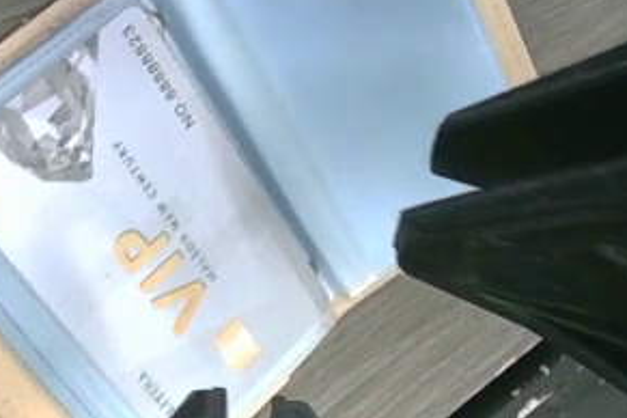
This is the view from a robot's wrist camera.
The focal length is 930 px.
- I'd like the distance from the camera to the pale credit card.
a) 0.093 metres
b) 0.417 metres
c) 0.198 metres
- c
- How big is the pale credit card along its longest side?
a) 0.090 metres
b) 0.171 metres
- a
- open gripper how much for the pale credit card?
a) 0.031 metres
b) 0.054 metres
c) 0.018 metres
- b
